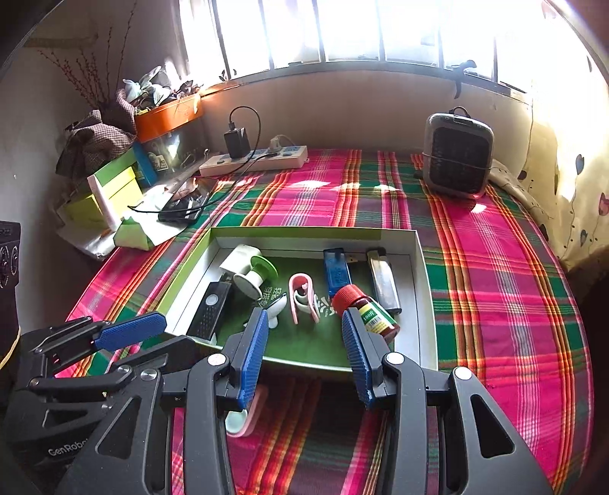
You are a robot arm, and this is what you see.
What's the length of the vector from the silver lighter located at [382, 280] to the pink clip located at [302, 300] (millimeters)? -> About 80 millimetres
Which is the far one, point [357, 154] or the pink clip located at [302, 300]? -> Point [357, 154]
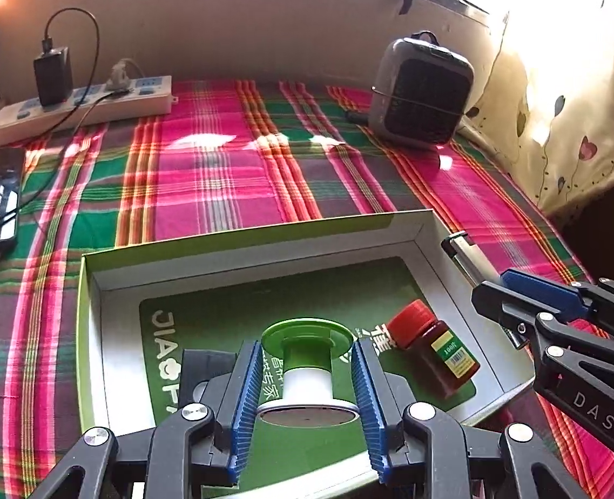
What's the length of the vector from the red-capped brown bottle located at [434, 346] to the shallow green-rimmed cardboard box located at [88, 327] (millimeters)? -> About 187 millimetres
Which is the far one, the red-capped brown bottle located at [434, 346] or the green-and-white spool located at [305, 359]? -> The red-capped brown bottle
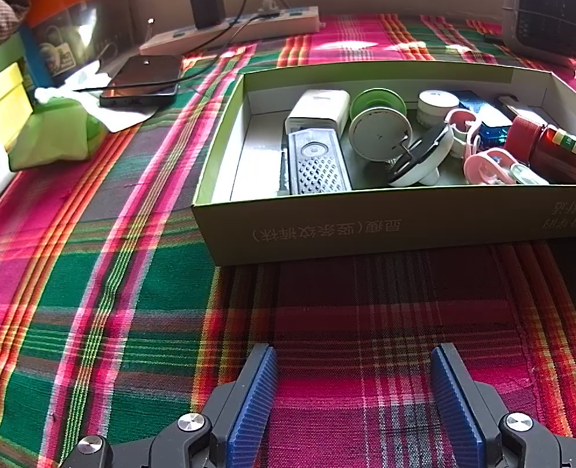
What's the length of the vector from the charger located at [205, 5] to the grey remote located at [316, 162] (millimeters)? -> About 410 millimetres
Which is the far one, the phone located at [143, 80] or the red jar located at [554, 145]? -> The phone
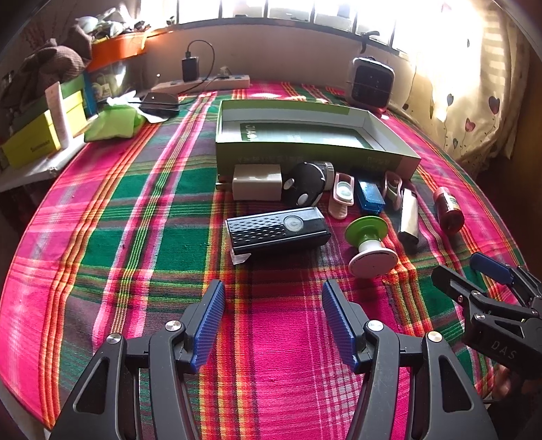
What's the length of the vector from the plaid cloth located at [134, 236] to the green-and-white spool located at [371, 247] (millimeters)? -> About 175 millimetres
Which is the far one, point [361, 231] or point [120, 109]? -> Point [120, 109]
